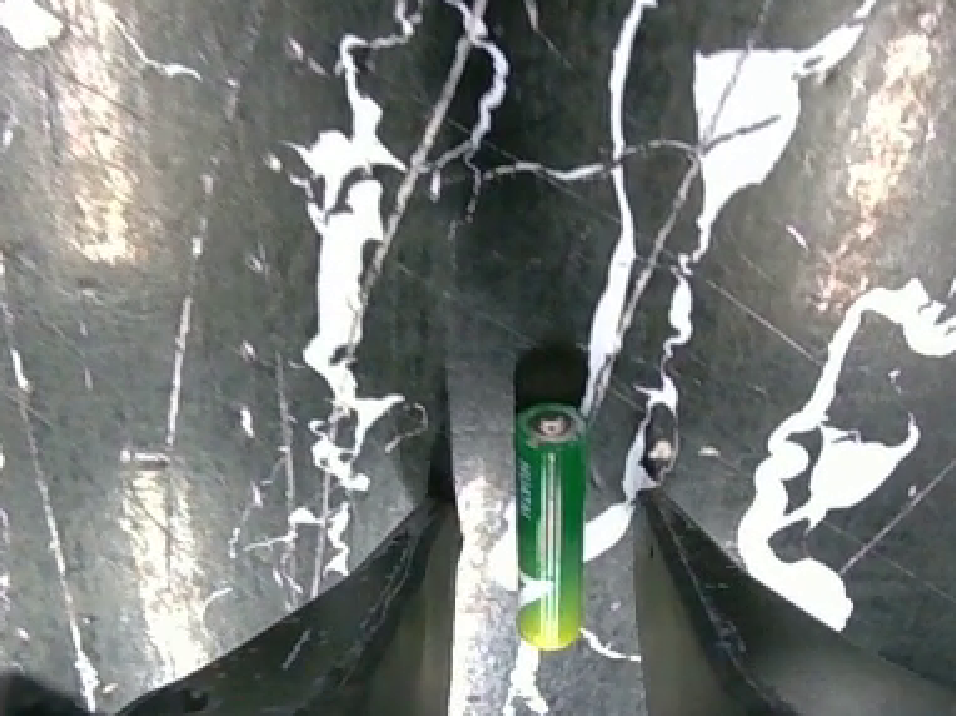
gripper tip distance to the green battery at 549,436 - 0.018 metres
